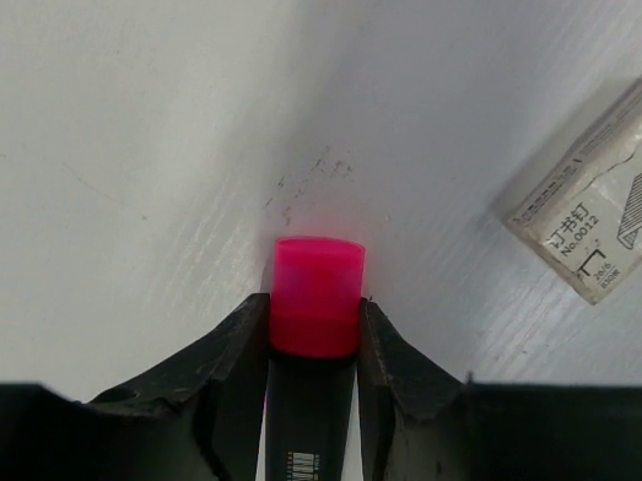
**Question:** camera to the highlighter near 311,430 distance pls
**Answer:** 142 mm

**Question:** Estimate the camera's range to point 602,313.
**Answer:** 142 mm

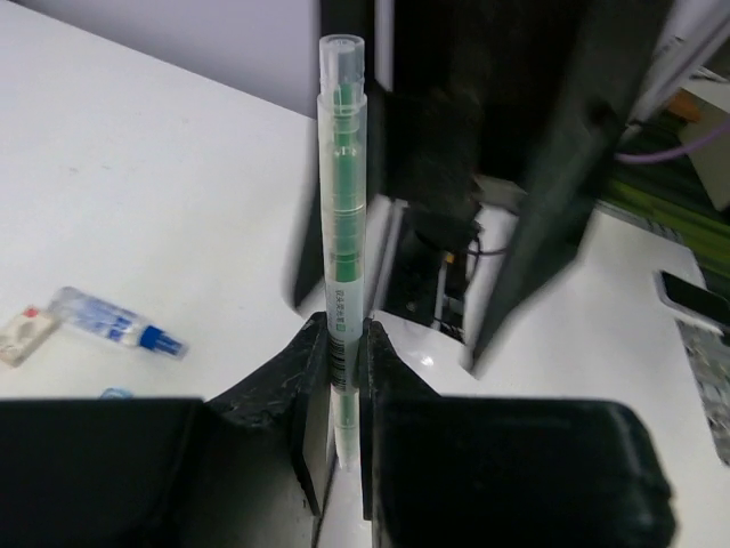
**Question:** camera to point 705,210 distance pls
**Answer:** 3015 mm

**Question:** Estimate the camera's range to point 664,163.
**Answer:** 3266 mm

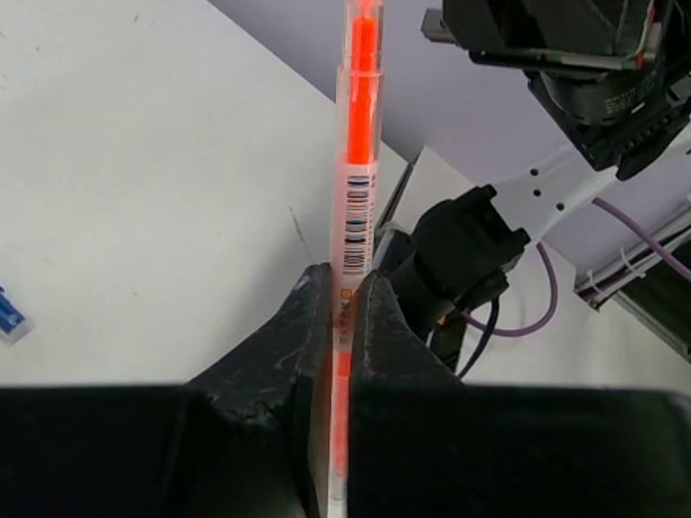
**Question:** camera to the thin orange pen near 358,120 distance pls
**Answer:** 122 mm

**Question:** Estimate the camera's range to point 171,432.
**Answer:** 39 mm

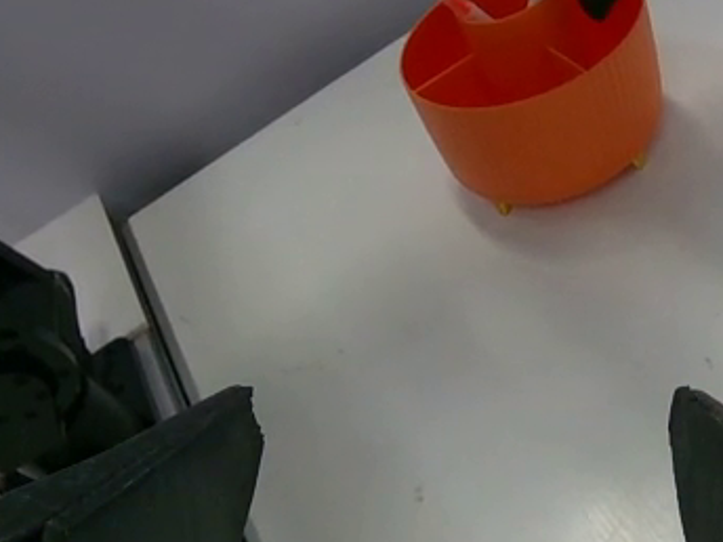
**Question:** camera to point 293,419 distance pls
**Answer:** 489 mm

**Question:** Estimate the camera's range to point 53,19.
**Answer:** 659 mm

